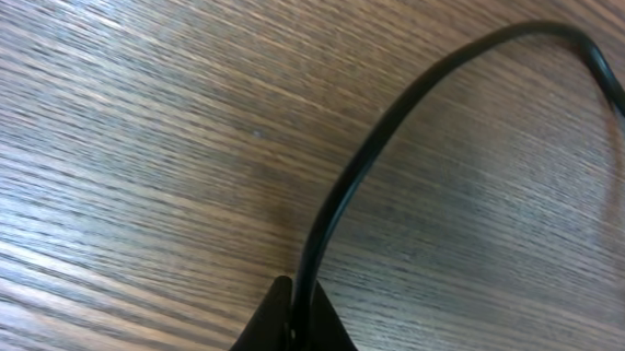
**So how far away from us is the surface at (x=459, y=88) in this picture (centimeters)? Round it.**
10cm

**Tell me the distance from the camera to the surface at (x=569, y=15). Give it in centimeters. Round it.**
10cm

**The surface at (x=29, y=151) from the surface at (x=235, y=67), distance (centimeters)? Round it.**
6cm

**Range to the surface at (x=590, y=248) (centimeters)? Round it.**
13cm

**How far is the surface at (x=39, y=130) from the surface at (x=132, y=324) (centimeters)? Round it.**
6cm

**I'd like the distance from the camera to the surface at (x=132, y=324). Give it in centimeters. Round it.**
10cm

**In this image, is the surface at (x=39, y=130) over 18cm away from the camera? Answer yes or no.**
No

